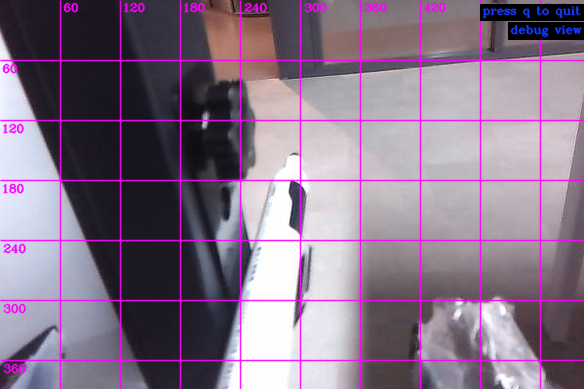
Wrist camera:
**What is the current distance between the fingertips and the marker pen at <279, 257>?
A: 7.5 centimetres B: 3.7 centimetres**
B

